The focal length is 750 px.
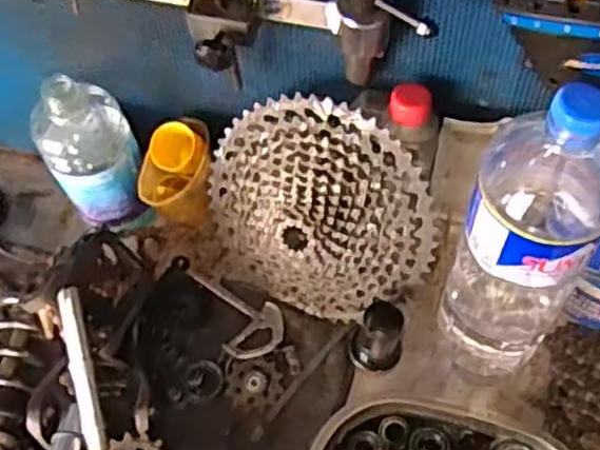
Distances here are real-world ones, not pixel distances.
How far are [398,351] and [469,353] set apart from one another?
61 mm

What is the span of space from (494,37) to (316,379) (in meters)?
0.31

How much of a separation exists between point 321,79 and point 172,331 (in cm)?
24.7

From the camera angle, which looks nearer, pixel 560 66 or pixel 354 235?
pixel 560 66

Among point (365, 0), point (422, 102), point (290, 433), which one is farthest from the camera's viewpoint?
point (290, 433)

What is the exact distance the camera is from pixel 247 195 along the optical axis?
62.1cm

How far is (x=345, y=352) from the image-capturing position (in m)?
0.65

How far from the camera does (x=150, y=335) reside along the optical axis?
643 mm

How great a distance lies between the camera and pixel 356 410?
0.60 metres

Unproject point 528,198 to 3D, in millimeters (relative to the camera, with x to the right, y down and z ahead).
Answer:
(136, -16, 439)

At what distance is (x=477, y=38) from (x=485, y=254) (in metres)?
0.17

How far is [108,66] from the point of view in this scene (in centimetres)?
64.2

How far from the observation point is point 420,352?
63.8 centimetres

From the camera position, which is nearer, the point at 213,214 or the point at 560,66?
the point at 560,66

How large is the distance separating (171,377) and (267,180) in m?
0.18

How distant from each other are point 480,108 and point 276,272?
0.22 m

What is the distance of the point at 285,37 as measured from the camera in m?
0.58

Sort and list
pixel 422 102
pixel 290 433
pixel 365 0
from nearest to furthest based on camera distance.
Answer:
pixel 365 0
pixel 422 102
pixel 290 433

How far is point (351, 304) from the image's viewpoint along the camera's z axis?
638 millimetres

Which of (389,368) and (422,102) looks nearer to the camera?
(422,102)

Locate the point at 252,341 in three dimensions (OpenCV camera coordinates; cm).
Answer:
(-4.0, 10.1, 64.9)

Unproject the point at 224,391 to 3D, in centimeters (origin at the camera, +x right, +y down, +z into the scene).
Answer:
(-6.3, 13.9, 63.0)

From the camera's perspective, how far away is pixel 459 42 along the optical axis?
1.786 ft
